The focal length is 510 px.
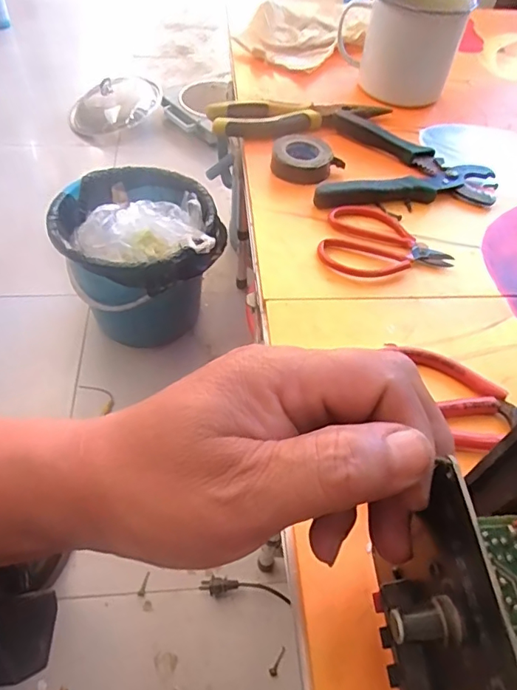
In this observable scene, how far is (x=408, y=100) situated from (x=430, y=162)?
141mm

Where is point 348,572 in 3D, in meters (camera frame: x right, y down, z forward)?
(0.046, 0.116, 0.257)

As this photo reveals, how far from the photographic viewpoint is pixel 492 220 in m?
0.435

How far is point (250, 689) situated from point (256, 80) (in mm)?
760

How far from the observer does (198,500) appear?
0.151 metres

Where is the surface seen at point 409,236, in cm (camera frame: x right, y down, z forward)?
(12.2, -8.8, 41.0)

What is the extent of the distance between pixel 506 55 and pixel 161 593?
0.854 m

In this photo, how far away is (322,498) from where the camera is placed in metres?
0.146

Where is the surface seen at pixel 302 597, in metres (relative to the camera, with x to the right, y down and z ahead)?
(0.022, 0.125, 0.251)

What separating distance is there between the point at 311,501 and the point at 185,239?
27.91 inches

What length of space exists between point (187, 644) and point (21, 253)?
83.2cm

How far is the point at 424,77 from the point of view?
542 mm

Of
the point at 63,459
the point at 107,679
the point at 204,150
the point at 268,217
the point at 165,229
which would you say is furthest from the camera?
the point at 204,150

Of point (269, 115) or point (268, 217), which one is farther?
point (269, 115)

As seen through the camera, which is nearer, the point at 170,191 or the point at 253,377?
the point at 253,377

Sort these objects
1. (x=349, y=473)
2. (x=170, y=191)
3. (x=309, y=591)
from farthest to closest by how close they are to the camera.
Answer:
(x=170, y=191) > (x=309, y=591) > (x=349, y=473)

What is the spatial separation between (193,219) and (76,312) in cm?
36.6

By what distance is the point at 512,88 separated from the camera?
1.926 feet

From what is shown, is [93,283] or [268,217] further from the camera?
[93,283]

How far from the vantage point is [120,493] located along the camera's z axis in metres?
0.162

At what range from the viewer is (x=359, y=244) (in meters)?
0.404

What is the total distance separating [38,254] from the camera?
3.445ft

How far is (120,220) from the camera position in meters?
0.842
